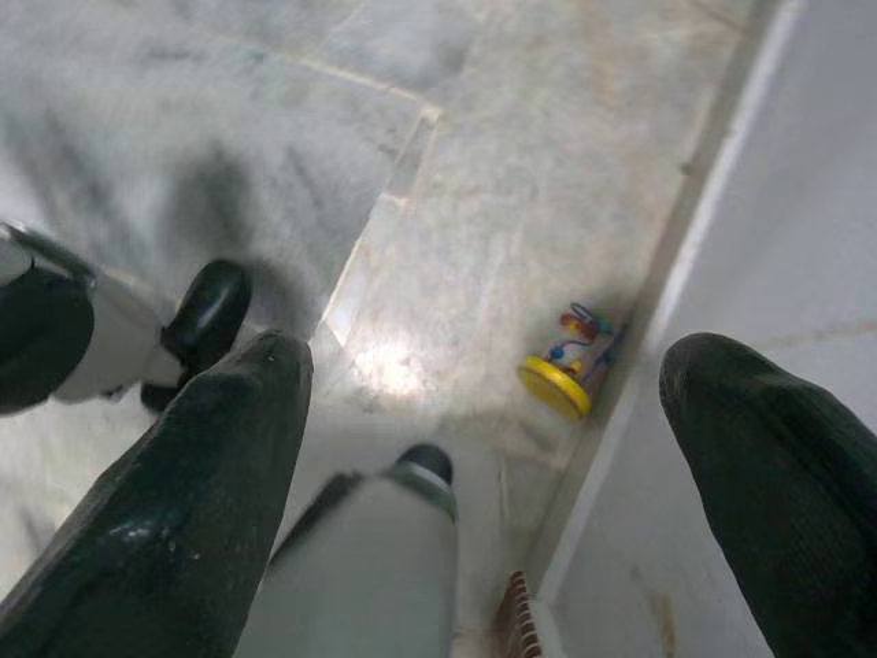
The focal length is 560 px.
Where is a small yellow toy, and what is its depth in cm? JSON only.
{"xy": [565, 376], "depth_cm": 56.2}
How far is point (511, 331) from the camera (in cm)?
63.4
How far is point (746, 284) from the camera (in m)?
0.439
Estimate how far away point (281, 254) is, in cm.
64.5
